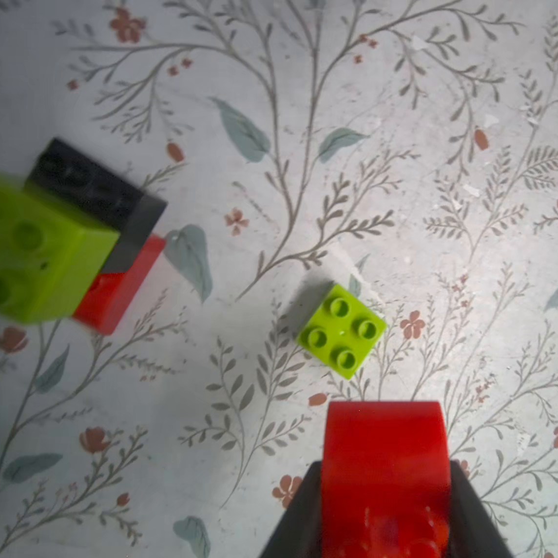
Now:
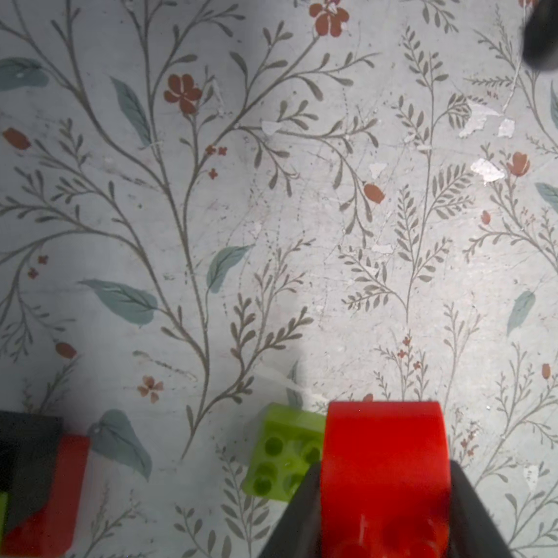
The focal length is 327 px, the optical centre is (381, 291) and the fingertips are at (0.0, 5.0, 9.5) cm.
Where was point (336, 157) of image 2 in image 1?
[462, 94]
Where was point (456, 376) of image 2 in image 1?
[492, 328]
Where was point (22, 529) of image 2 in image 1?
[98, 284]
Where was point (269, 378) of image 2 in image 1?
[340, 259]
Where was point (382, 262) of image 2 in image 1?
[467, 201]
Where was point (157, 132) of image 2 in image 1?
[324, 2]
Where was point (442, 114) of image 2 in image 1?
[556, 101]
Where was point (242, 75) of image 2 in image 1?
out of view
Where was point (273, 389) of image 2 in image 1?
[339, 270]
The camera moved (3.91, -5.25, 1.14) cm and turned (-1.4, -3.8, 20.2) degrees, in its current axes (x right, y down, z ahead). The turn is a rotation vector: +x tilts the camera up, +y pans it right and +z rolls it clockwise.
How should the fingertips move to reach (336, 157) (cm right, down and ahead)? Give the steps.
In image 1: (462, 94)
Lens distortion: small
Without the rotation = (462, 94) rotated by (1.4, 3.8, -20.2) degrees = (409, 60)
Shift in y = 60 - 157 = -97 px
Pixels from centre = 60 - 291 = -231 px
Depth = (focal length * move down - pixels from centre * move ahead) / shift = (327 * (-5.25) - (-231) * 1.14) / (-97) = (-1716.75 - (-263.34)) / (-97) = -1453.41 / (-97) = 15.0 cm
Right of the camera: about -2.1 cm
Down from the camera: about -5.8 cm
Offset = (right, down, depth) - fingertips = (-2.1, -5.8, 15.0) - (0.0, 5.0, 9.5) = (-2.1, -10.8, 5.5) cm
Is that point where the fingertips would close? no
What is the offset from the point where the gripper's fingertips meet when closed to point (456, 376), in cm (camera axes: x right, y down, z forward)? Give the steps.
In image 1: (492, 328)
Lens distortion: small
Without the rotation = (492, 328) rotated by (1.4, 3.8, -20.2) degrees = (521, 276)
Shift in y = 276 - 376 = -100 px
Pixels from centre = 276 - 291 = -15 px
Depth = (focal length * move down - pixels from centre * move ahead) / shift = (327 * (-5.25) - (-15) * 1.14) / (-100) = (-1716.75 - (-17.1)) / (-100) = -1699.65 / (-100) = 17.0 cm
Right of the camera: about 3.9 cm
Down from the camera: about 4.1 cm
Offset = (right, down, depth) - fingertips = (3.9, 4.1, 17.0) - (0.0, 5.0, 9.5) = (3.9, -0.9, 7.5) cm
Is that point where the fingertips would close? no
